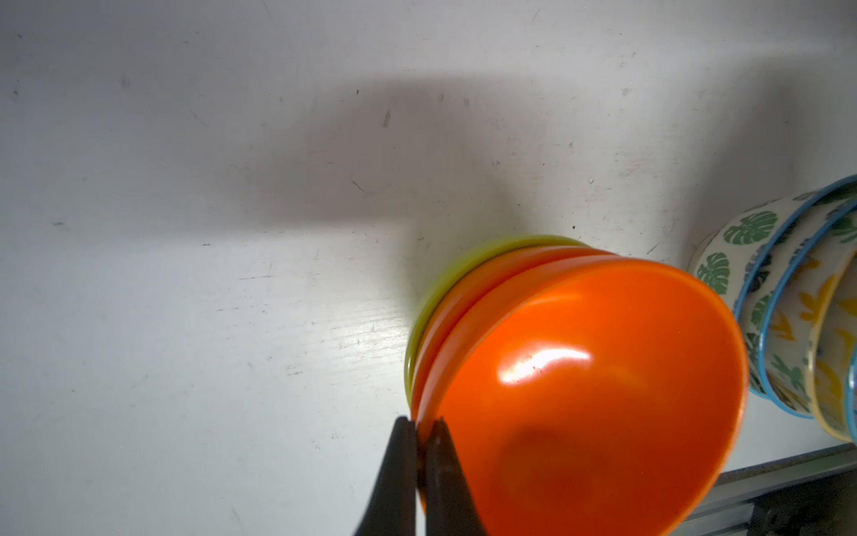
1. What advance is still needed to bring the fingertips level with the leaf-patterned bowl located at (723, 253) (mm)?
Roughly 94 millimeters.
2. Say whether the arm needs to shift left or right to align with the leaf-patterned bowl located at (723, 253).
The answer is right.
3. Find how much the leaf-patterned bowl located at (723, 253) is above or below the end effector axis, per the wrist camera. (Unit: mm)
That's 14 millimeters up, gripper frame.
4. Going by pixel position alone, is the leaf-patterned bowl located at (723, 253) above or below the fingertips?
The leaf-patterned bowl located at (723, 253) appears above the fingertips in the picture.
